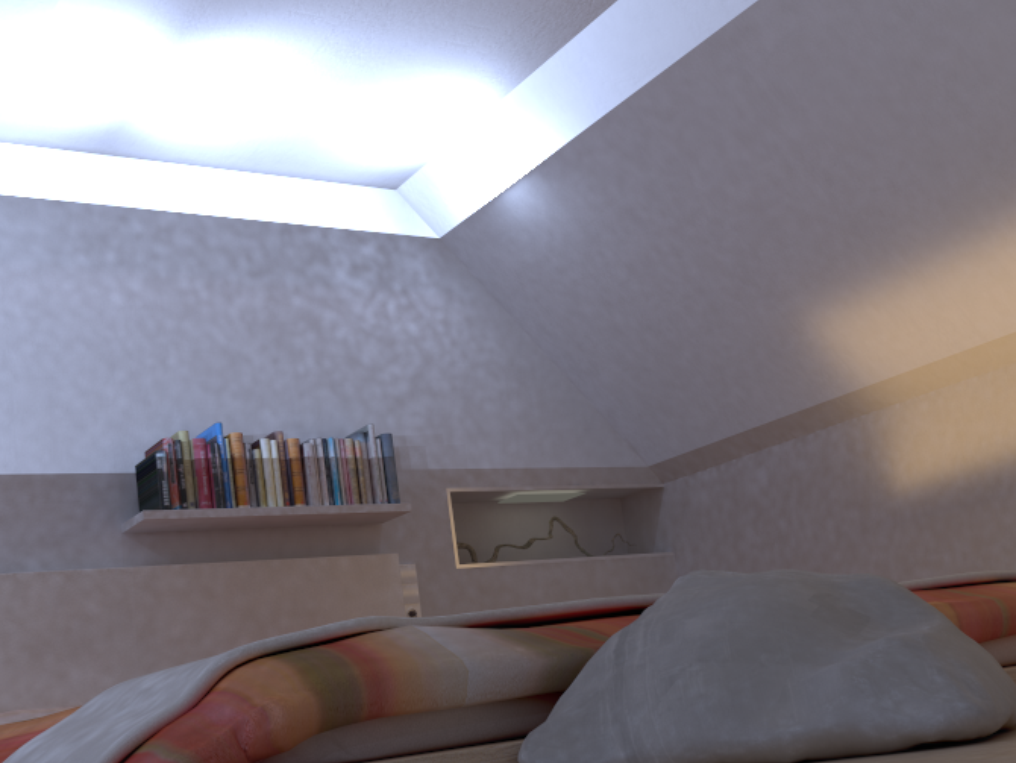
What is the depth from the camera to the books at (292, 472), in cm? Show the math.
Edges: (281, 431), (302, 504)
Real size parallel to the image plane ≈ 25.3 cm
Apparent size = √((302 - 281)² + (504 - 431)²) = 76 px
Focal length ≈ 1340 px
Depth = focal length × real size / apparent size = 1340 × 25.3 / 76 = 446.1 cm
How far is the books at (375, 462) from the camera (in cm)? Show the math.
Edges: (365, 425), (393, 503)
Real size parallel to the image plane ≈ 28.4 cm
Apparent size = √((393 - 365)² + (503 - 425)²) = 83 px
Depth = focal length × real size / apparent size = 1340 × 28.4 / 83 = 458.5 cm
